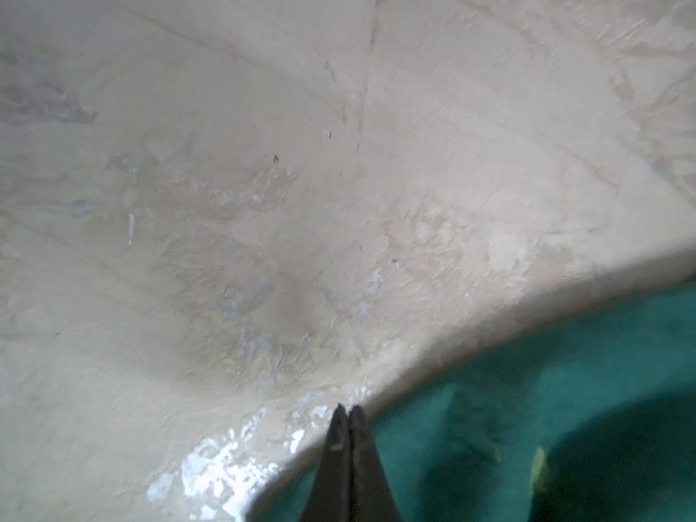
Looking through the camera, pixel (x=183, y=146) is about 12 cm away.
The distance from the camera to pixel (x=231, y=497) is 12 cm.
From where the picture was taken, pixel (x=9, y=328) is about 11 cm away.
